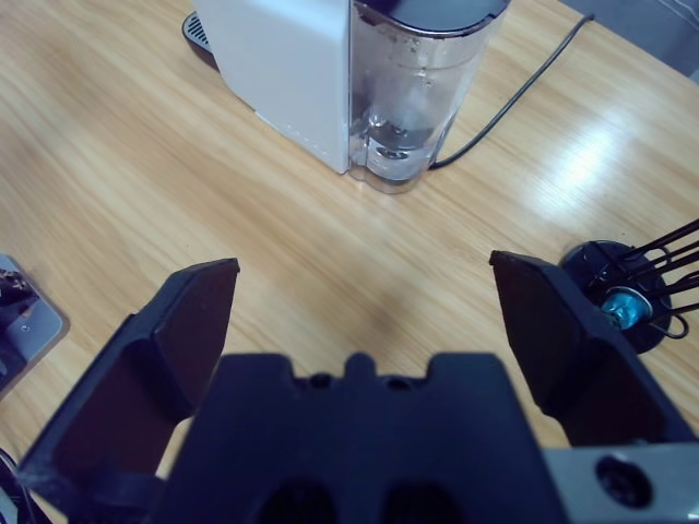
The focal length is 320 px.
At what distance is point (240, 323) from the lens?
28.8cm

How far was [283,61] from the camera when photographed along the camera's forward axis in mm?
254

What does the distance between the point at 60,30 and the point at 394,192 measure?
18.82 inches

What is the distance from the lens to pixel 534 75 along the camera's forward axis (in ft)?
1.28

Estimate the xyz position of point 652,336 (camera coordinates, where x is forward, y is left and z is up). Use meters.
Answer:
(0.292, -0.269, -0.054)

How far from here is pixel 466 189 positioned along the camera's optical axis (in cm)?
34.1

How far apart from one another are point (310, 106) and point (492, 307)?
0.24 m

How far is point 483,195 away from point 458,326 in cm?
14.3

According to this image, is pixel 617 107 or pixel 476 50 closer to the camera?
pixel 476 50

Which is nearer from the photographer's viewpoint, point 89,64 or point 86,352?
point 86,352

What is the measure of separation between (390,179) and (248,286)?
16.9 centimetres

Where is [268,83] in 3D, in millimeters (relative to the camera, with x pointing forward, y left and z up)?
(295, 83, 177)

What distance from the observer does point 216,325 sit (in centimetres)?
10.1

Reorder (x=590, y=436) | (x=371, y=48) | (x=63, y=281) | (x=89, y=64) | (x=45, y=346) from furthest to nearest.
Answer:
(x=89, y=64)
(x=63, y=281)
(x=45, y=346)
(x=371, y=48)
(x=590, y=436)

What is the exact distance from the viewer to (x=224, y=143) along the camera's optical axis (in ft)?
1.13

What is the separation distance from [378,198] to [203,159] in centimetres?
18.7

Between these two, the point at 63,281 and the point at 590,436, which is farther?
the point at 63,281

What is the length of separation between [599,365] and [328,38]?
23.0cm

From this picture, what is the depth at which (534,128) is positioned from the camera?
369 millimetres

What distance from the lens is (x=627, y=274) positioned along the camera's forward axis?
30.1cm

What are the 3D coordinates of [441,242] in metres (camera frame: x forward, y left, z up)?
(0.321, -0.082, 0.034)

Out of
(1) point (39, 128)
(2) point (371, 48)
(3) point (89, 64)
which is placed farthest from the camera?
(3) point (89, 64)

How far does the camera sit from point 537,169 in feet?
1.16
